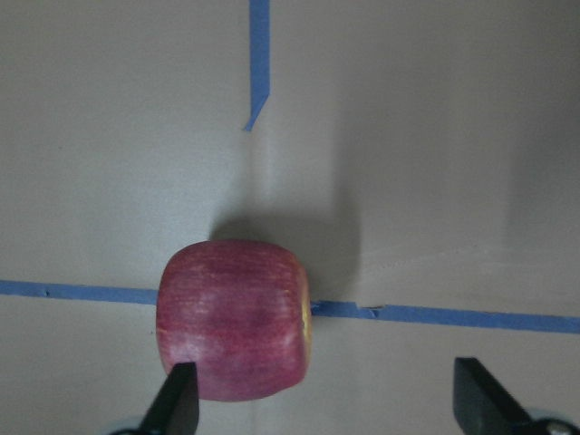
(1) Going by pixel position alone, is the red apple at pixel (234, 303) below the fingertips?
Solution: No.
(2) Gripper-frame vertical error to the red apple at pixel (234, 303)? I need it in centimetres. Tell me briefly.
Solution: About 2.1 cm up.
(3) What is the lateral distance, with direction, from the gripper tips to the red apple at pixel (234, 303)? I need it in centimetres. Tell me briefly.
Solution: Around 3.6 cm left.
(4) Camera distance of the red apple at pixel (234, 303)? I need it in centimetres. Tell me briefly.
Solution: Its depth is about 17.4 cm.
